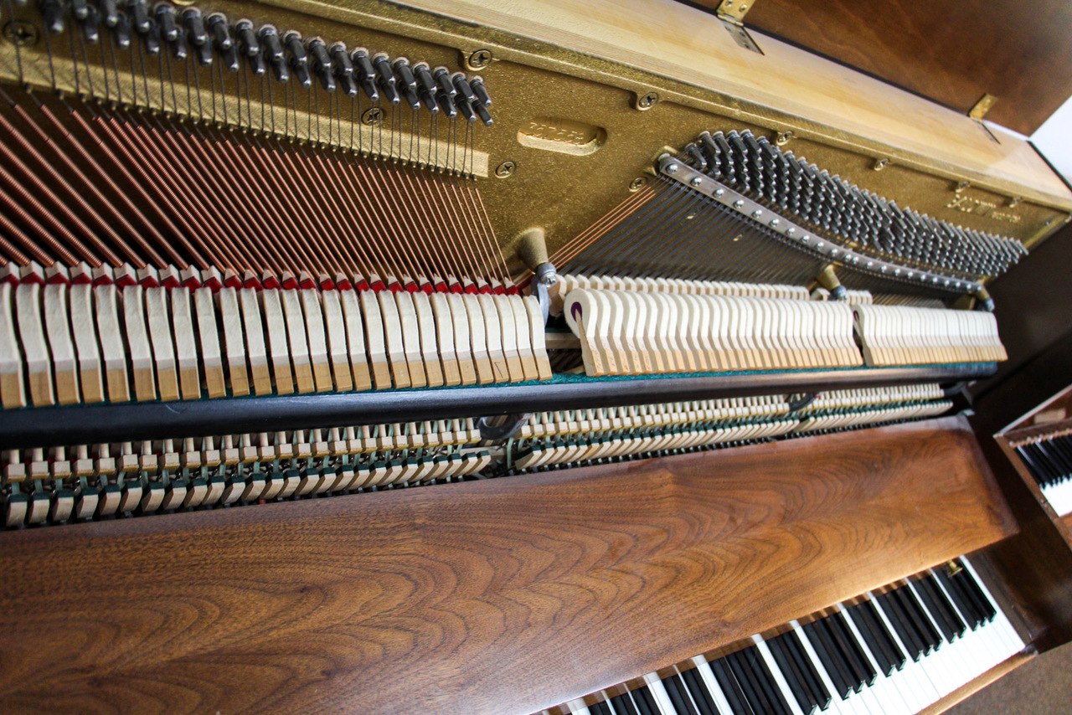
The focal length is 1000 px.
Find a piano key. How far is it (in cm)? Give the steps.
Location: (907, 649)
Opposite edges: (871, 593), (931, 701)
Span in the image = sqrt((931 - 871)**2 + (701 - 593)**2) = 124 px
Physical span ~ 13.8 cm
Depth = focal length * physical span / span in the image = 1000 * 13.8 / 124 = 111.3 cm
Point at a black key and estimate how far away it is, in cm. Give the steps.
Location: (830, 660)
Opposite edges: (810, 623), (848, 696)
Span in the image = sqrt((848 - 810)**2 + (696 - 623)**2) = 82 px
Physical span ~ 8.6 cm
Depth = focal length * physical span / span in the image = 1000 * 8.6 / 82 = 104.9 cm
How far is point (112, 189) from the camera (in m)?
0.702
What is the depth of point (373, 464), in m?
0.840
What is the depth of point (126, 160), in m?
0.696
